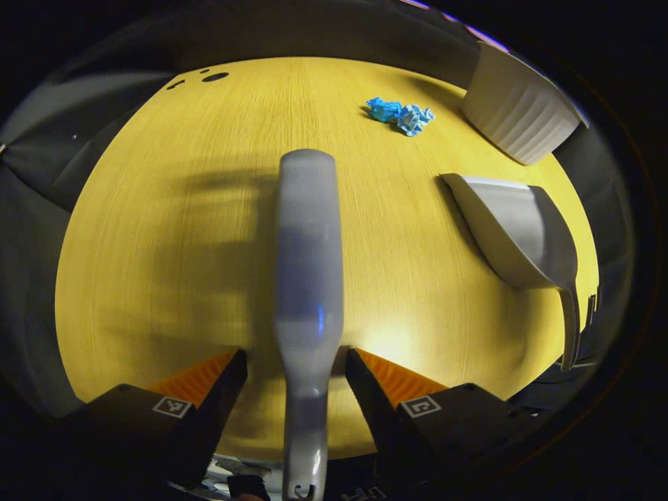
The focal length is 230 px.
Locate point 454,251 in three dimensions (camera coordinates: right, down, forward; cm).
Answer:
(10.5, 0.0, 17.3)

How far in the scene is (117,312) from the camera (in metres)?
0.106

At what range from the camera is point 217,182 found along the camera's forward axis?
16.0 centimetres

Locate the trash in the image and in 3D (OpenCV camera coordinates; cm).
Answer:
[401,115], at (8.6, -17.5, 20.5)

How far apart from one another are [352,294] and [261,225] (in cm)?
8.4

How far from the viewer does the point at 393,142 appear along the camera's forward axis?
21.0 centimetres

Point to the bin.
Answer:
(519, 111)

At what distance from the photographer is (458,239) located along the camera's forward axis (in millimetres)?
178

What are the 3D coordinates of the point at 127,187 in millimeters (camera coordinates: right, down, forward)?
(-205, -77, 144)

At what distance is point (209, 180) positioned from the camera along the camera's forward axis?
0.523ft

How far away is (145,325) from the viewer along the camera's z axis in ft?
0.359

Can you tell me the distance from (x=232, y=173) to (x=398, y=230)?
148 millimetres

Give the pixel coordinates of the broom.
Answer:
[307,278]

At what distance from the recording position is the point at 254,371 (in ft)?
0.385

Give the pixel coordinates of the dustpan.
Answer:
(522, 233)

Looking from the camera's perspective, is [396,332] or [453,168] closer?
[396,332]

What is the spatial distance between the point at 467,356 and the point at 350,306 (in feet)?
0.391

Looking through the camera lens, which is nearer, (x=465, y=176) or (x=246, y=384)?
(x=246, y=384)

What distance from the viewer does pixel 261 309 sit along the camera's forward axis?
13.2 cm

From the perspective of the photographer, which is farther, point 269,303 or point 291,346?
point 269,303

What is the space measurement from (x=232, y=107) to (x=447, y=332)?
0.352 metres
